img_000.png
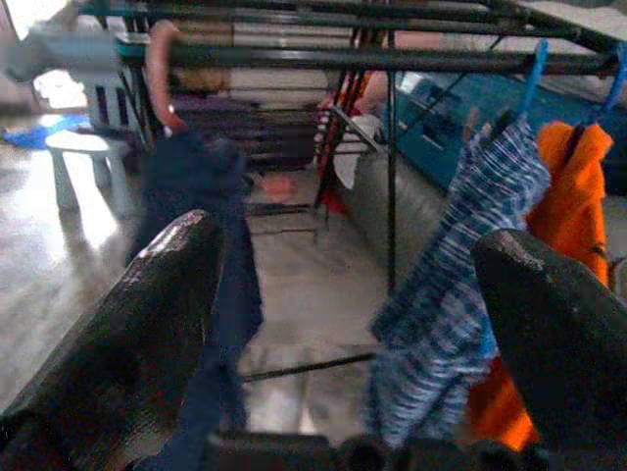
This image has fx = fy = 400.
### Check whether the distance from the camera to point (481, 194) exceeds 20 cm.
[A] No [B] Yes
[B]

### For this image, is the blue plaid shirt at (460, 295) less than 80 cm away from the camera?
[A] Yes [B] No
[A]

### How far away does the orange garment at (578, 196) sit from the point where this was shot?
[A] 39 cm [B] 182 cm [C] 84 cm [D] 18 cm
[A]

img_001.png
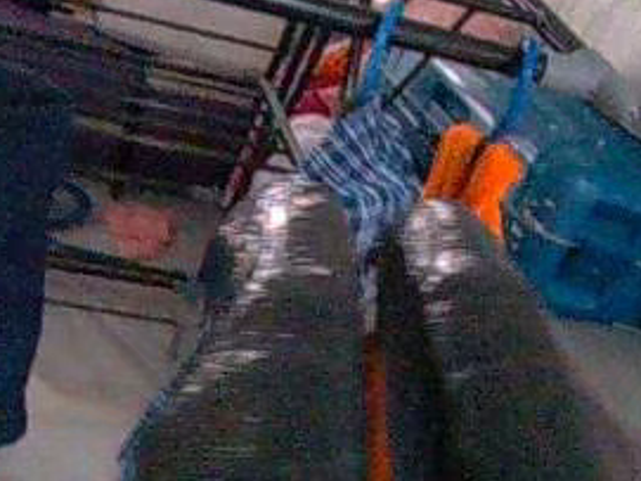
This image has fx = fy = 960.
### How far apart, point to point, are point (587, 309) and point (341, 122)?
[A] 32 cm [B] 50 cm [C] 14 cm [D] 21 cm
[B]

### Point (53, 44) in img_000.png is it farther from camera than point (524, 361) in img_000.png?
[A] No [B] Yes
[B]

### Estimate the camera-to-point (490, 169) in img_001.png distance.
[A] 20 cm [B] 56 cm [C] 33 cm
[B]

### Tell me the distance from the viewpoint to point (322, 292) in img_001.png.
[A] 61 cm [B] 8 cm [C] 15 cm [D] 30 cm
[B]

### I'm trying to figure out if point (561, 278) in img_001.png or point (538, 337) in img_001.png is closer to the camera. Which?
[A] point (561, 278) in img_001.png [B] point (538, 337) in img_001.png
[B]

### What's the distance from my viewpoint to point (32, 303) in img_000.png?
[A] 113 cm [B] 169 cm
[A]

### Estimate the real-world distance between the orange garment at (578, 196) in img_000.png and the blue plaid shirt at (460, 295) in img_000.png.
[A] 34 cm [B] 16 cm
[B]

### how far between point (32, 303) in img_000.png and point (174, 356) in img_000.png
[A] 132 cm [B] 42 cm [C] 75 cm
[A]

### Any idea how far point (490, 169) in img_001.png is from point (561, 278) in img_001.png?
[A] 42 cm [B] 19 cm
[A]

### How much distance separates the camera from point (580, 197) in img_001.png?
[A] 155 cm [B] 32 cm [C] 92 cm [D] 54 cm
[C]

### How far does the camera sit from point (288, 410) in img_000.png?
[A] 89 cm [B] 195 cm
[A]

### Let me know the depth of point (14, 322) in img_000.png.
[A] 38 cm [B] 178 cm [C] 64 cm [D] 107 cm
[D]

